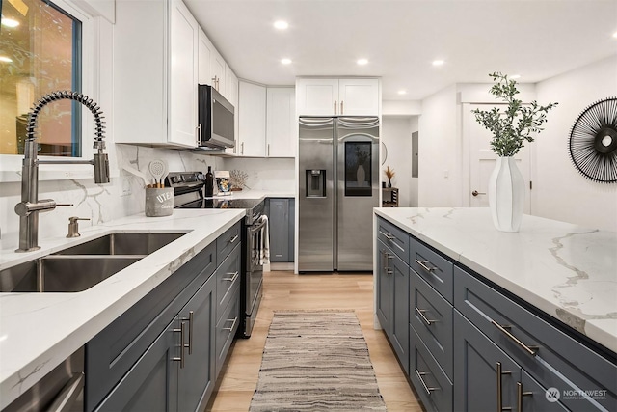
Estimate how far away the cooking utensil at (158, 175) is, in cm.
268.2
